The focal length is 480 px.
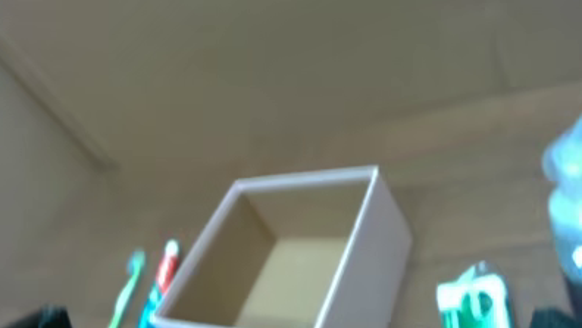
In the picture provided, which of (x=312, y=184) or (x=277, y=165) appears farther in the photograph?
(x=277, y=165)

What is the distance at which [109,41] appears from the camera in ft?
2.614

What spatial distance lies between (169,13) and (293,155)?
28.4 centimetres

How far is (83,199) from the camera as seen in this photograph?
3.259 ft

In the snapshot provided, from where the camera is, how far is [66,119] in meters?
0.991

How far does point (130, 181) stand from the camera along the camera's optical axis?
0.954 metres

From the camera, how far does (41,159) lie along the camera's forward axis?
102.3cm

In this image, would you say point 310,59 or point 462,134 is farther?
point 310,59

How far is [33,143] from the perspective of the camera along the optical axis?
39.73 inches

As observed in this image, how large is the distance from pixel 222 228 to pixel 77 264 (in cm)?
39.9

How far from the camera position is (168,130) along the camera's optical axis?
35.52 inches

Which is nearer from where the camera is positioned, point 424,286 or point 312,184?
point 424,286

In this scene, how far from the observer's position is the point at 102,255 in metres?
0.782

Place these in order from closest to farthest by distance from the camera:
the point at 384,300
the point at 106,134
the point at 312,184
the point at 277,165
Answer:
the point at 384,300
the point at 312,184
the point at 277,165
the point at 106,134

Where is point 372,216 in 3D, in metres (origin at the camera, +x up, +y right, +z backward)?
(-0.048, 0.074, -0.434)

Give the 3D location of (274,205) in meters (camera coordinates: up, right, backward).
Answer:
(-0.047, -0.019, -0.554)

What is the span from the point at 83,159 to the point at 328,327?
0.888 m

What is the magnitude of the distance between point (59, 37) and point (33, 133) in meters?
0.278

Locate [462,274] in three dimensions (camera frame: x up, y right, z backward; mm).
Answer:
(-103, 161, -445)

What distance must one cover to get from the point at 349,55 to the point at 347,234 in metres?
0.260

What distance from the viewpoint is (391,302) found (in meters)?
0.453

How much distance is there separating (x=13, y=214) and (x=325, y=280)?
755 mm

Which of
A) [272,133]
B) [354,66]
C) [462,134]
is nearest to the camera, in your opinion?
[462,134]
